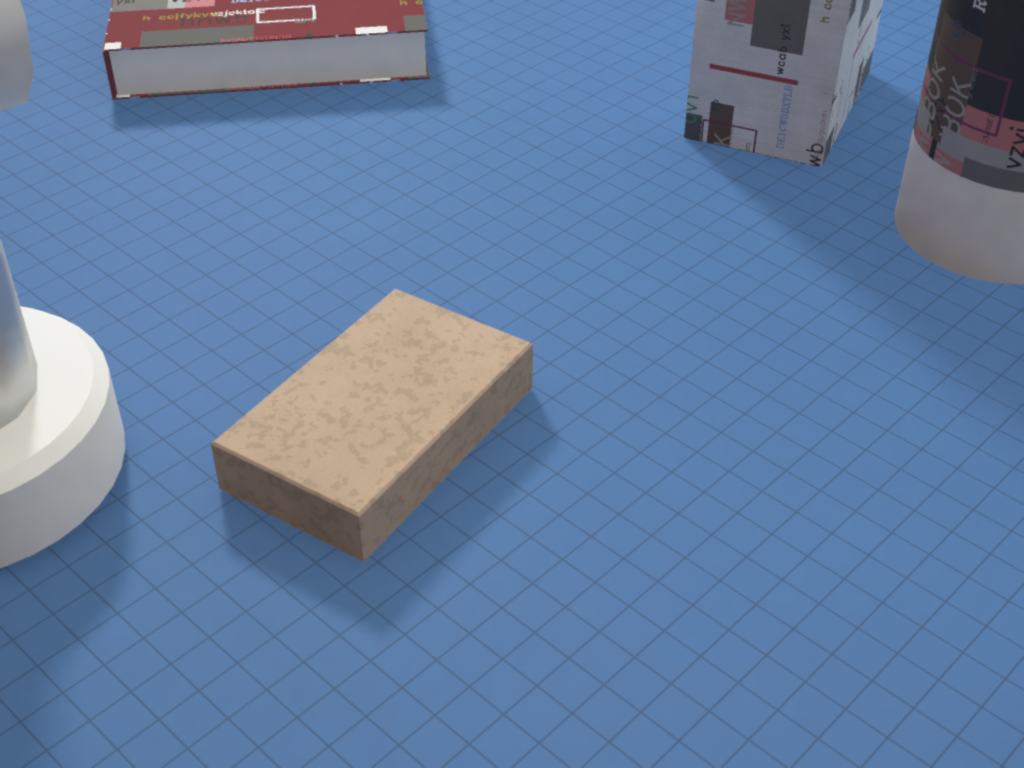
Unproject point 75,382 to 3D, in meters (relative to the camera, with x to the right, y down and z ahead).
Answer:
(-0.134, 0.000, 0.413)

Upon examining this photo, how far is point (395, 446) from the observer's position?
16.23 inches

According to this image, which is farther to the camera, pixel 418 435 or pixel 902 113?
pixel 902 113

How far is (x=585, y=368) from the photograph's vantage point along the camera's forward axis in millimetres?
474

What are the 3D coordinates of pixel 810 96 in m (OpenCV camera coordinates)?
(0.123, -0.119, 0.557)

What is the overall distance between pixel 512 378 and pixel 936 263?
185 millimetres

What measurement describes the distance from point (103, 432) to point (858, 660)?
0.233 meters

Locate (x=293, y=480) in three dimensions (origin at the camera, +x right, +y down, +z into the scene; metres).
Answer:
(-0.065, 0.029, 0.401)

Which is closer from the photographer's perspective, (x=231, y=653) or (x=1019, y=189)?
(x=231, y=653)

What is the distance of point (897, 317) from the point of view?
0.496 m

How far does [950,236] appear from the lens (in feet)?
1.675

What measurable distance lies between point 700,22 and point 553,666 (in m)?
0.299

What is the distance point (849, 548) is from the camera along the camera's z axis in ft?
1.341

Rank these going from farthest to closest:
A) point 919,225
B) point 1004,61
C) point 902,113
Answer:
point 902,113 → point 919,225 → point 1004,61

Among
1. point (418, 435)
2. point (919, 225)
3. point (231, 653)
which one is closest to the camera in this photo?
point (231, 653)

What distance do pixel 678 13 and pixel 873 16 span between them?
11.9 cm

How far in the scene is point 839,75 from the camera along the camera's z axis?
1.808 feet

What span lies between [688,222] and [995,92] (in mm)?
127

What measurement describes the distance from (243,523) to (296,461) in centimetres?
2.8

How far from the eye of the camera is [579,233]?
1.763 ft

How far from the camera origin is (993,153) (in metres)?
0.482

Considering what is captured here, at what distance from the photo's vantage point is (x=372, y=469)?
0.405 m

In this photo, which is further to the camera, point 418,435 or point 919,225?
point 919,225
